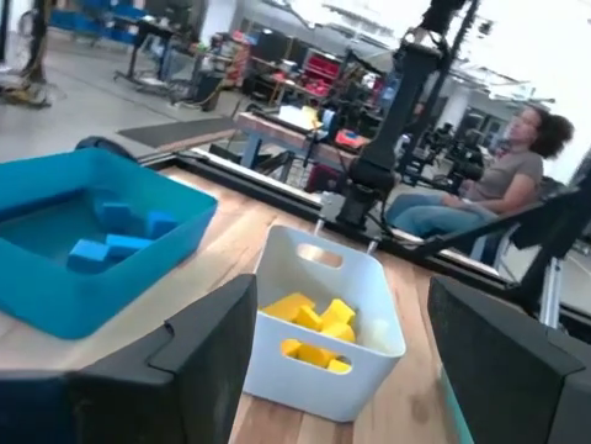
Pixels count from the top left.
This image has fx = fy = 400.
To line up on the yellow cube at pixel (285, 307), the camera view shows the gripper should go down.
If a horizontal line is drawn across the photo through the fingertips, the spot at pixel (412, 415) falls below it.
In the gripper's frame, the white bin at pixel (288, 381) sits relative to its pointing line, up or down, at 169 mm down.
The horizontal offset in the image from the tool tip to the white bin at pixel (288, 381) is 31 mm to the left.
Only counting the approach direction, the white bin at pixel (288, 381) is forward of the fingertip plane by 159 mm.
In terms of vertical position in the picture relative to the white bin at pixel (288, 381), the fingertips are further up.
